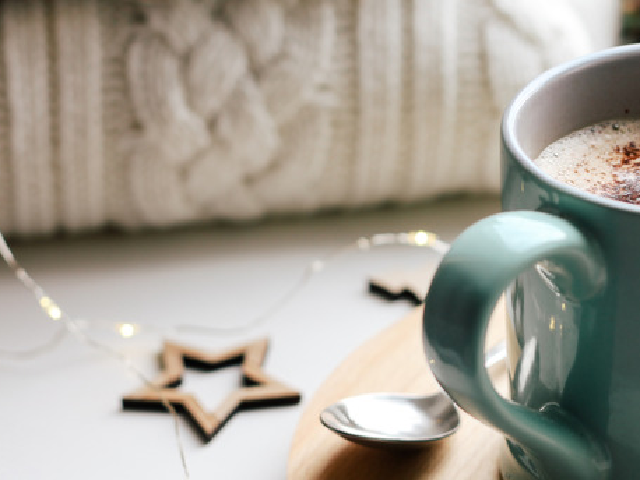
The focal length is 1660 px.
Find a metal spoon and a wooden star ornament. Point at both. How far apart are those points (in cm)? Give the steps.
Metal spoon: pixel (398, 416), depth ≈ 41.7 cm
Wooden star ornament: pixel (211, 362), depth ≈ 46.7 cm
Gap in the image plane ≈ 5.8 cm
Depth gap = 46.7 − 41.7 = 5.0 cm
Straight-line distance = √(gap in the image plane² + depth gap²) = √(5.8² + 5.0²) = 7.7 cm
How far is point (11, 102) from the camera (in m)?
0.48
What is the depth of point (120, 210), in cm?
51.8
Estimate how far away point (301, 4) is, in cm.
49.4
